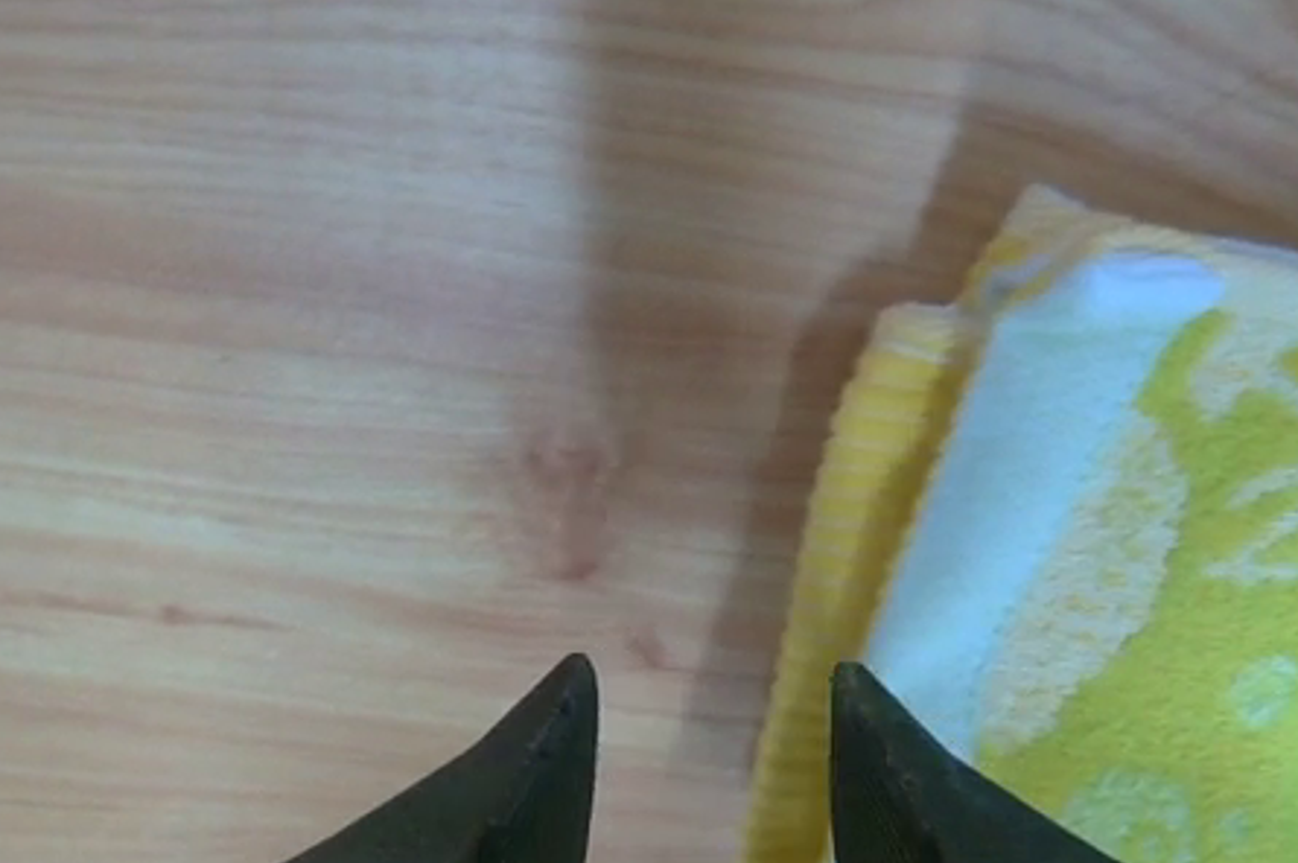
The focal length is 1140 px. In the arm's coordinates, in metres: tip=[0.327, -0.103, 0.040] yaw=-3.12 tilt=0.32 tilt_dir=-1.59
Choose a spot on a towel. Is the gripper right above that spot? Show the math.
Towel: pixel (1229, 540)
Going straight down, the gripper lands at: (710, 567)
Offset right in the image ~ 0.070 m
Offset up in the image ~ 0.014 m
Image right, in the arm's axes = (cos(yaw), sin(yaw)) = (cos(-3.12), sin(-3.12)) = (-1.000, -0.022)
Image up, in the arm's axes = (-sin(yaw), cos(yaw)) = (0.022, -1.000)
Move = offset right * image right + offset up * image up = 0.070 * (-1.000, -0.022) + 0.014 * (0.022, -1.000) = (-0.070, -0.016) m
New position = tip + move = (0.327, -0.103) + (-0.070, -0.016) = (0.257, -0.119) m
Length of the move = sqrt((-0.070)**2 + (-0.016)**2) = 0.072 m
Lined up (within 0.02 m)? 0.072 >= 0.02, so no
